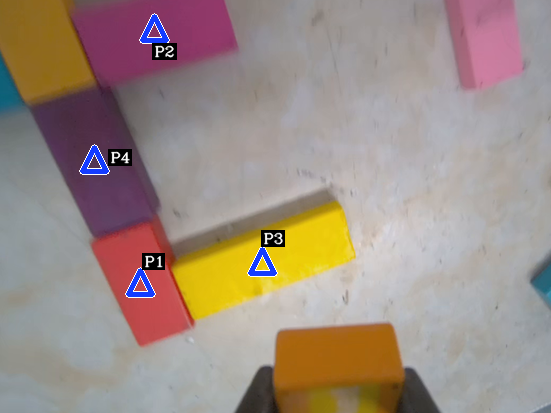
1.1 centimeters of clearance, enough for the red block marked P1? No.
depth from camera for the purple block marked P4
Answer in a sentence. It's about 15.5 centimeters away.
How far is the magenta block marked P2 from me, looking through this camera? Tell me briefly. Maybe 14.7 centimeters.
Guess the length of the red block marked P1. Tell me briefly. Estimated 5.7 centimeters.
